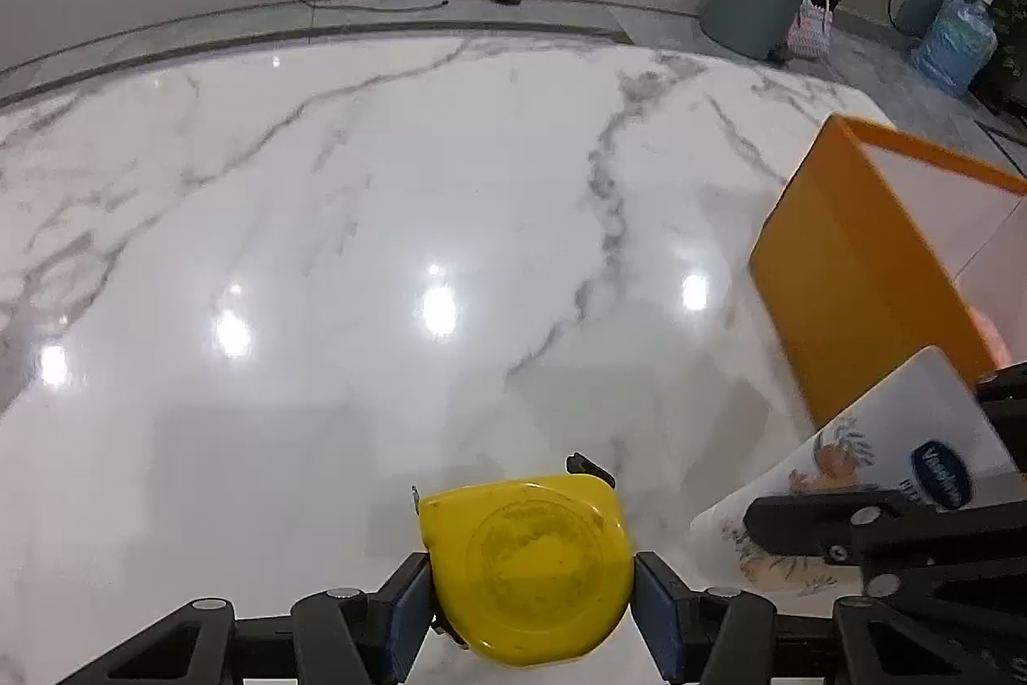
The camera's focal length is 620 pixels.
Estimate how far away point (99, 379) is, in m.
0.245
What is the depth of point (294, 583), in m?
0.222
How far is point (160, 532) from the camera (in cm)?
22.0
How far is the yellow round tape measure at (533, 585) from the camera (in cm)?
15.4
